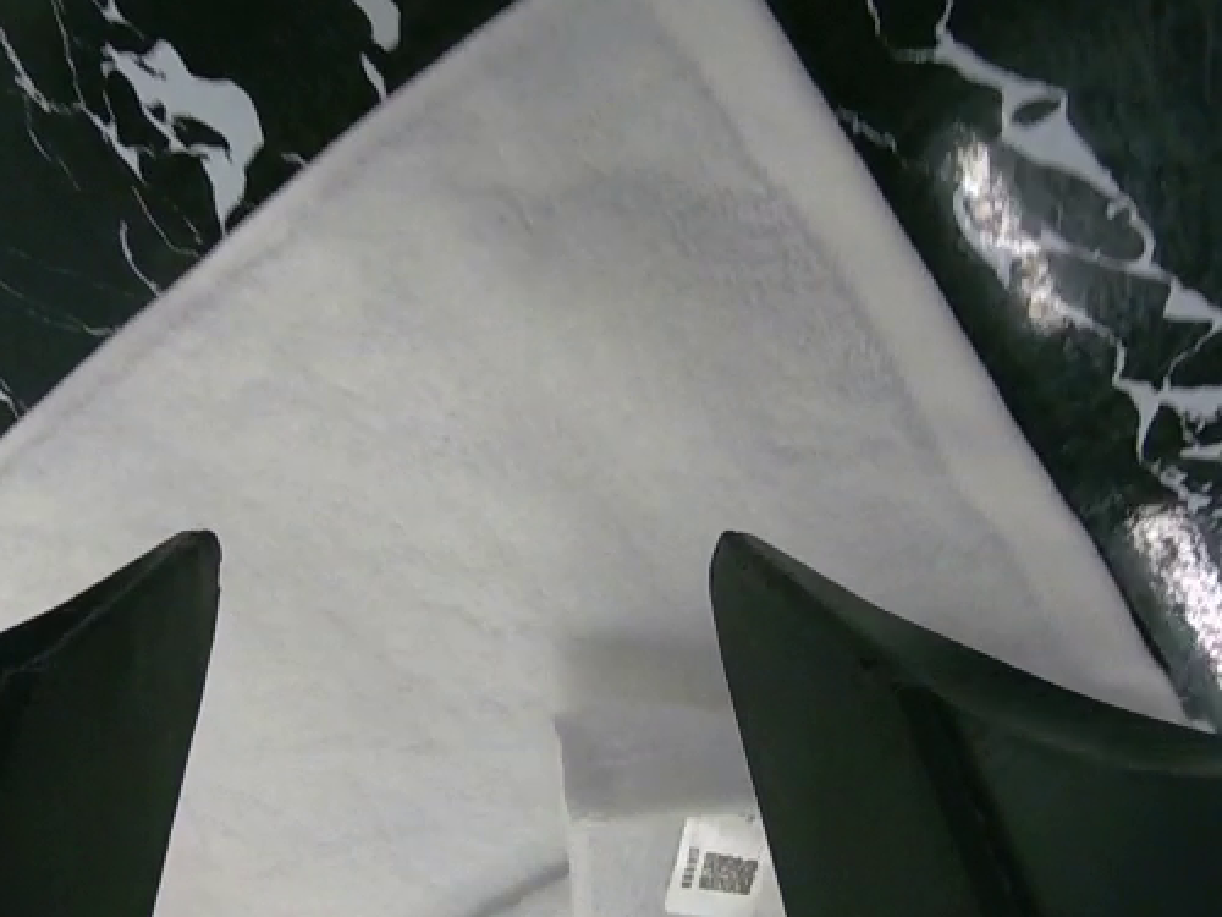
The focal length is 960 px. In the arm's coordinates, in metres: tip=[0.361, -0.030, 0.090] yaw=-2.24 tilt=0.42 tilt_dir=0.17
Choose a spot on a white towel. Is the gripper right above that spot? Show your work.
White towel: pixel (592, 311)
Where the gripper would land: (578, 323)
Gap right in the image ≈ 0.003 m
Gap up in the image ≈ 0.003 m
Image right, in the arm's axes = (cos(yaw), sin(yaw)) = (cos(-2.24), sin(-2.24)) = (-0.620, -0.784)
Image up, in the arm's axes = (-sin(yaw), cos(yaw)) = (0.784, -0.620)
Move = gap right × image right + gap up × image up = 0.003 × (-0.620, -0.784) + 0.003 × (0.784, -0.620) = (0.000, -0.004) m
Target = tip + move = (0.361, -0.030) + (0.000, -0.004) = (0.361, -0.034) m
Distance to move = √(0.000² + (-0.004)²) = 0.004 m
Lined up (within 0.02 m)? 0.004 < 0.02, so yes
